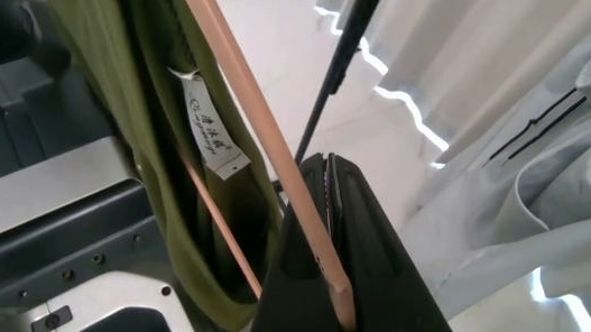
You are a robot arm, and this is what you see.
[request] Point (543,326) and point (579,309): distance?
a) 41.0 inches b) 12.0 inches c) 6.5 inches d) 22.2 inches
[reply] c
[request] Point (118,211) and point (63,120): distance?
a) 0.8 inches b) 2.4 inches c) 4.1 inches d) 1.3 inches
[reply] c
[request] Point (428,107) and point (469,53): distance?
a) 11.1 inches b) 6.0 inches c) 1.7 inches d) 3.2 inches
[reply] a
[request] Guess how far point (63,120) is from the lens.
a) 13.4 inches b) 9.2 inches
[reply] a
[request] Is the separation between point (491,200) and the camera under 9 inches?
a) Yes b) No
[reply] b
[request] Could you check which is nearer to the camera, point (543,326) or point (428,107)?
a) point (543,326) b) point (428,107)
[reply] a
